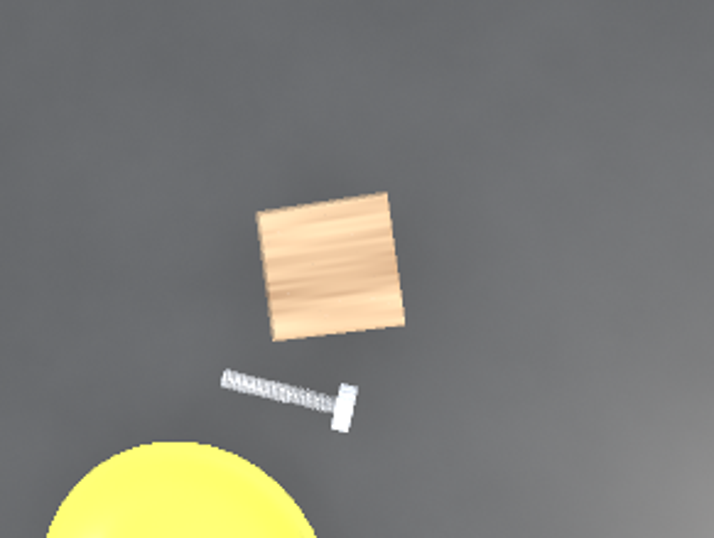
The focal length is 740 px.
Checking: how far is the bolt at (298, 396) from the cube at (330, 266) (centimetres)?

approx. 5.0 cm

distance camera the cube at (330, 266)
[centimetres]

approx. 20.7 cm

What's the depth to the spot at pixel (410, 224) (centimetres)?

approx. 24.4 cm

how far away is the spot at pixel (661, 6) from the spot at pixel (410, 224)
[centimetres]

approx. 9.9 cm

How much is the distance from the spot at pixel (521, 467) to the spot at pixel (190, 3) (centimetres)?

approx. 18.6 cm

